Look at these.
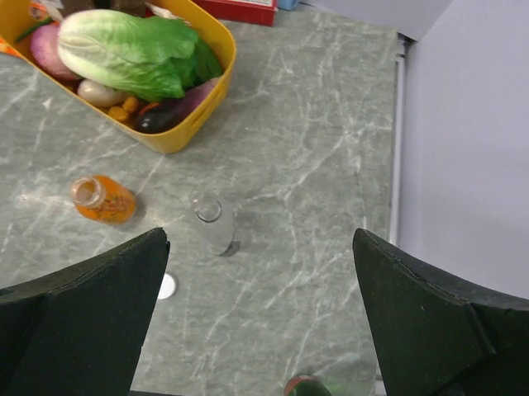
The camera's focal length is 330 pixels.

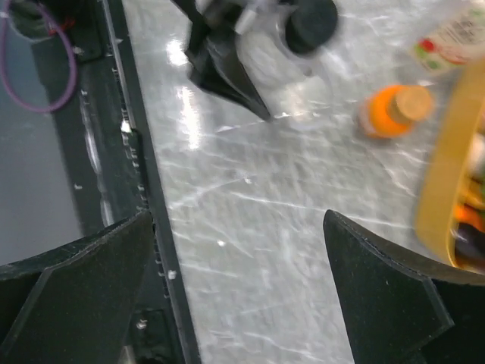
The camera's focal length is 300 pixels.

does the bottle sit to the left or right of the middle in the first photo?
Left
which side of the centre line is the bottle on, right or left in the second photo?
Right
